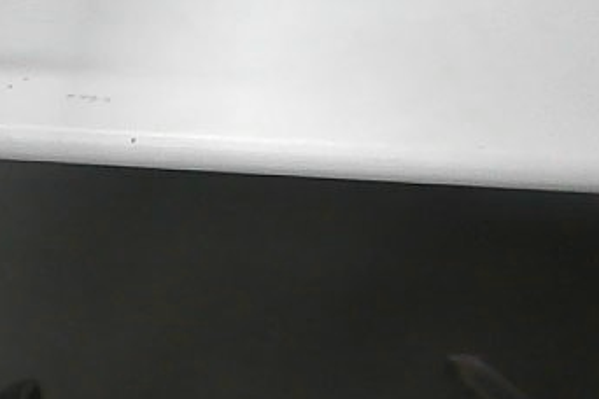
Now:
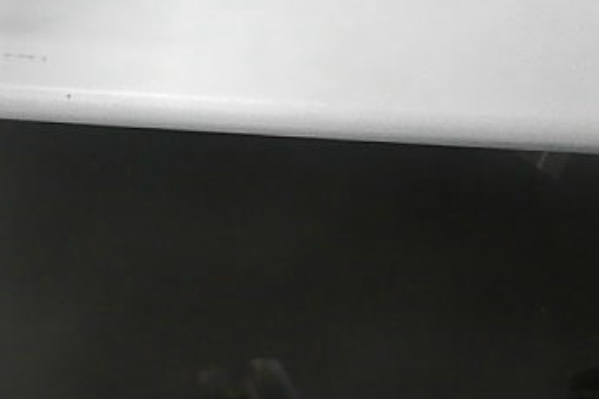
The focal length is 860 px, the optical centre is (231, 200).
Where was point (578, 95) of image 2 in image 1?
out of view
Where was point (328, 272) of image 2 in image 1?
[396, 280]
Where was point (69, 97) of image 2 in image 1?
[134, 140]
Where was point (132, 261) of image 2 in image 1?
[194, 269]
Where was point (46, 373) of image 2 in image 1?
[109, 382]
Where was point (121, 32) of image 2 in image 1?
[189, 69]
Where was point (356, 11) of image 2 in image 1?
[444, 42]
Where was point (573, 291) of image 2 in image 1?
out of view
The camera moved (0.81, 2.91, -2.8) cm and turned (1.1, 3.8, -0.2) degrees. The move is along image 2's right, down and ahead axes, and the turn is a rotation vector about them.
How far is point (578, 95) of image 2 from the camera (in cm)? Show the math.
Same point in image 1: out of view, so can't triangulate
Depth ≈ 39.5 cm
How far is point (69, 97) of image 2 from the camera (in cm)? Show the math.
Same point in image 1: (134, 140)
Lens distortion: small
With the camera's turn undone = (134, 140) rotated by (-1.1, -3.8, 0.2) degrees = (76, 156)
Parallax in y = 156 − 97 = 59 px
Pixels from centre = 156 − 200 = -44 px
Depth = (focal length × move down − pixels from centre × move ahead) / parallax = (860 × 2.91 − (-44) × (-2.8)) / 59 = (2502.6 − 123.2) / 59 = 2379.4 / 59 = 40.3 cm
